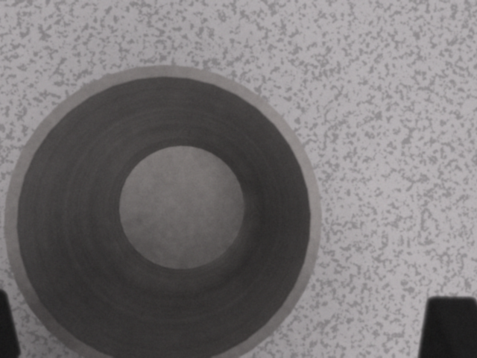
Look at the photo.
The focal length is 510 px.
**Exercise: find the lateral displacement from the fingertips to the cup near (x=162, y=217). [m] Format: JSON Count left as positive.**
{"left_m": 0.036}

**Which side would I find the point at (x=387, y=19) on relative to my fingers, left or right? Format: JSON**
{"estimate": "right"}

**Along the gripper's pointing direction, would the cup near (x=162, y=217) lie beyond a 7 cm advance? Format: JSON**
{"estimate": true}

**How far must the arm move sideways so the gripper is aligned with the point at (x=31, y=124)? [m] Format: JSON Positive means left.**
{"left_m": 0.088}

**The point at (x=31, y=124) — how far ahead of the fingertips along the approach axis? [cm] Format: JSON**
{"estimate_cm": 12.4}

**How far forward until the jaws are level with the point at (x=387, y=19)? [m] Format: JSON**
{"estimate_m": 0.163}

